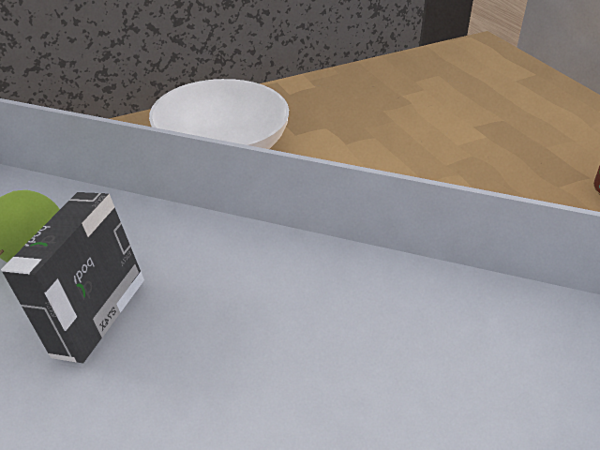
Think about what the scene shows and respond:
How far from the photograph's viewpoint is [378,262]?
0.546 metres

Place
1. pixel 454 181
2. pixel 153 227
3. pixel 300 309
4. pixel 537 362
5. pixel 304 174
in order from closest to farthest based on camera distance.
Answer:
pixel 537 362, pixel 300 309, pixel 304 174, pixel 153 227, pixel 454 181

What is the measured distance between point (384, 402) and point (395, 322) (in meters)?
0.071

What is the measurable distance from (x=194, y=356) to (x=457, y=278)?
0.698 feet

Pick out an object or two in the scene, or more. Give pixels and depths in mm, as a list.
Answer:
- box [75, 276]: 444 mm
- bowl [223, 112]: 711 mm

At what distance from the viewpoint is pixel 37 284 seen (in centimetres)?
41.6

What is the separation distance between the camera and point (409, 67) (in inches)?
32.37

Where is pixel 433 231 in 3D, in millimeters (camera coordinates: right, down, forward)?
(106, 5, 533)

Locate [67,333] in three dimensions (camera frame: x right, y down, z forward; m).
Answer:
(-0.153, 0.071, 0.440)

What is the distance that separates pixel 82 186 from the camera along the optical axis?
2.044 ft

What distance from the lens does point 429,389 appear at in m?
0.449

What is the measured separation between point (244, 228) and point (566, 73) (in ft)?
1.824

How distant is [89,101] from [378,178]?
0.500 m

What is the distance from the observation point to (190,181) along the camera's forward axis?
1.915 feet

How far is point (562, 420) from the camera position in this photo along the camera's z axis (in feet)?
1.416

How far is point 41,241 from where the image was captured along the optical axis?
0.438 metres

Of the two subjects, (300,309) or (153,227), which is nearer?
(300,309)

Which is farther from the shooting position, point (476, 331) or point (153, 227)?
point (153, 227)
